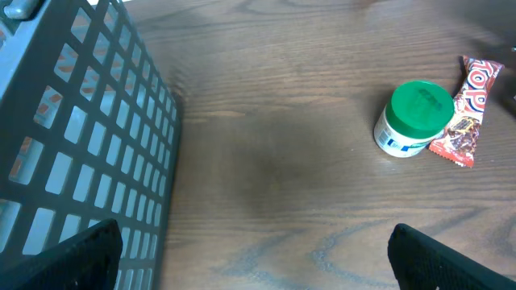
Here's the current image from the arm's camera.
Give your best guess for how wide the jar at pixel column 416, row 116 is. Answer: Approx. 6.5cm
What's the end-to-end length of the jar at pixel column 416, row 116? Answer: Approx. 9.7cm
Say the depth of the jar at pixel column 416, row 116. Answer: Approx. 28.6cm
